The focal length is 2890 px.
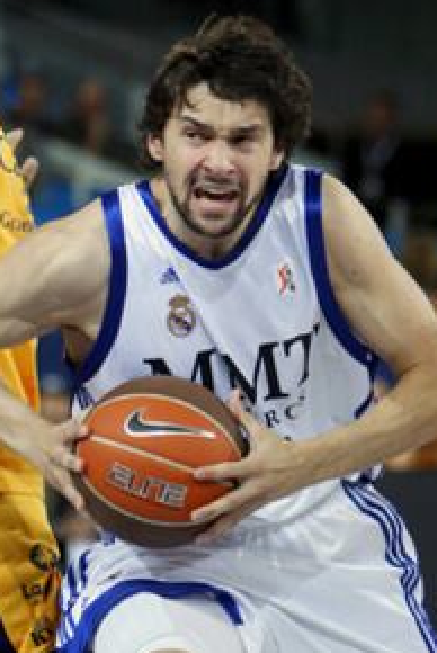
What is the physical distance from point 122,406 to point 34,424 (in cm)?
23

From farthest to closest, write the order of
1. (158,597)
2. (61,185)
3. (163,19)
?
(163,19) → (61,185) → (158,597)

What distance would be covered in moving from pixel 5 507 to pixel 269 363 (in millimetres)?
679

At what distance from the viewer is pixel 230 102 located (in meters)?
5.25

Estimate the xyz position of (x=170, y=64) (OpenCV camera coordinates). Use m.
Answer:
(-0.09, -0.49, 5.37)

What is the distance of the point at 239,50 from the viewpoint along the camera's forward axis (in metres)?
5.31

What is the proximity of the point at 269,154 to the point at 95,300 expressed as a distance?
1.36 ft

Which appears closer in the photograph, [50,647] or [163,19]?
[50,647]

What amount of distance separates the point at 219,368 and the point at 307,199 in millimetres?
354

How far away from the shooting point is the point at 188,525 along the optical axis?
5.06 metres

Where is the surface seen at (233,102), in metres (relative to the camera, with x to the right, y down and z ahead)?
(0.03, -0.41, 5.25)

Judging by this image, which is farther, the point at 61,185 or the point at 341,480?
the point at 61,185

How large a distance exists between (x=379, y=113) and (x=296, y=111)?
15006 millimetres

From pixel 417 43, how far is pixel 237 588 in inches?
872

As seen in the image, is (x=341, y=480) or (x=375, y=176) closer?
(x=341, y=480)

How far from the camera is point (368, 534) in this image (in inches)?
212

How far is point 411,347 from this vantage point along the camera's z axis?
530cm

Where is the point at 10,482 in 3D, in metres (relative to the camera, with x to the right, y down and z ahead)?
(-0.41, 0.31, 5.70)

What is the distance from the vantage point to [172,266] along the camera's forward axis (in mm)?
5294

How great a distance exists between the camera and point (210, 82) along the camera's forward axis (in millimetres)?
5280

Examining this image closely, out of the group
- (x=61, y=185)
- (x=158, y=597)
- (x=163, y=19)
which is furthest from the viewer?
(x=163, y=19)

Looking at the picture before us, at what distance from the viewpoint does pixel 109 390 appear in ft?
17.3

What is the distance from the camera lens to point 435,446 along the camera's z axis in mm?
17041
